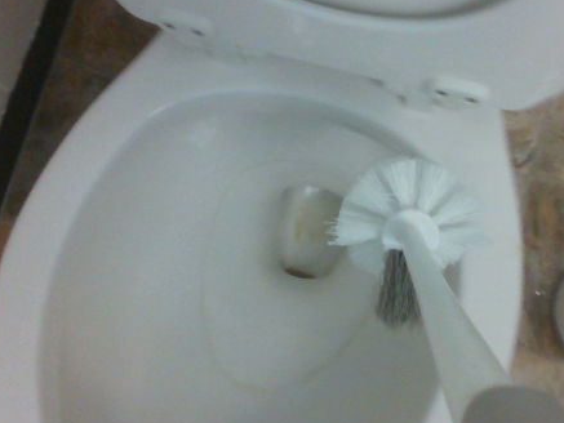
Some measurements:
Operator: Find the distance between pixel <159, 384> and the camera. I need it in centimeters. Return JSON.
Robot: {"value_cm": 60.9}
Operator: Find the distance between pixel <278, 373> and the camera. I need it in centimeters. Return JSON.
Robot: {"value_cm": 63.9}
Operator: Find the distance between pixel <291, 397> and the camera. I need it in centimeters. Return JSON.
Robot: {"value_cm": 61.6}
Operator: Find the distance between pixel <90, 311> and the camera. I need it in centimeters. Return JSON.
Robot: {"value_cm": 57.9}
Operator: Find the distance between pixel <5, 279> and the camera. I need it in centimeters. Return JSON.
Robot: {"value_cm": 51.4}
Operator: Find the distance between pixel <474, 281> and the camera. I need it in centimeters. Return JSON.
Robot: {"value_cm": 49.2}
